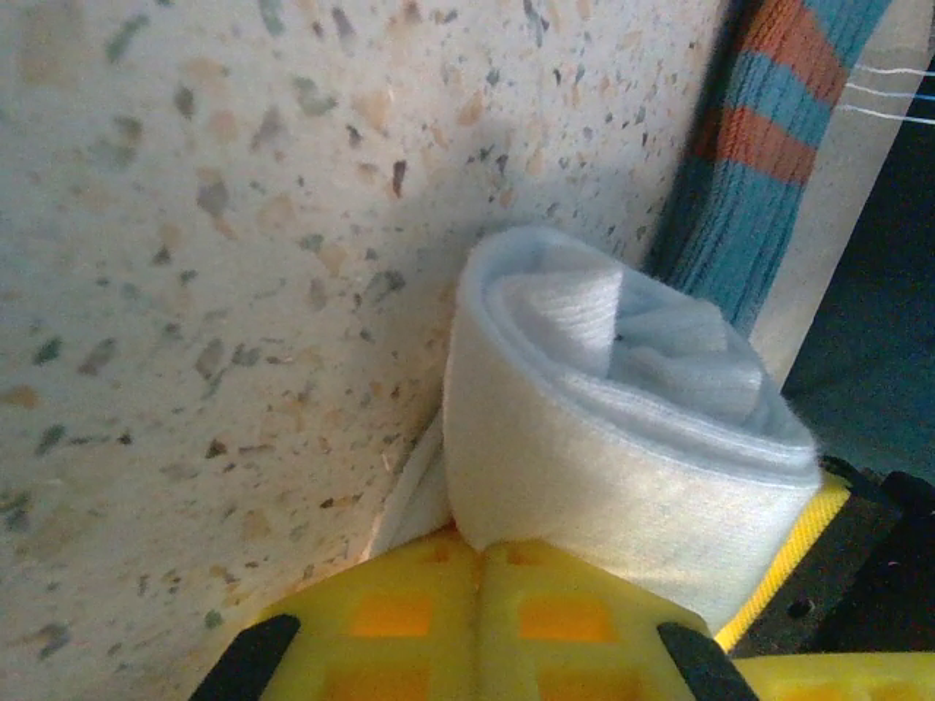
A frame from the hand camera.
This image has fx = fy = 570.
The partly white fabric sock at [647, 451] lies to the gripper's right.
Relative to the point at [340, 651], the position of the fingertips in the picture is higher.
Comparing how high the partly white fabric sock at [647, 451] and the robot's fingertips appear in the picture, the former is higher.
